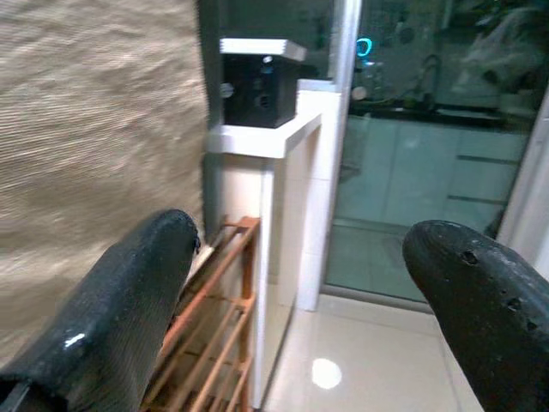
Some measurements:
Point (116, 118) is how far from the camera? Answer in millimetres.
281
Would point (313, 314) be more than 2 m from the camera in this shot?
nope
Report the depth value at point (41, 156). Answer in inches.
8.7
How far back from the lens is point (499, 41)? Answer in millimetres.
1005
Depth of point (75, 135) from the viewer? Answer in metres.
0.244
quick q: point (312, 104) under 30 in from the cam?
nope
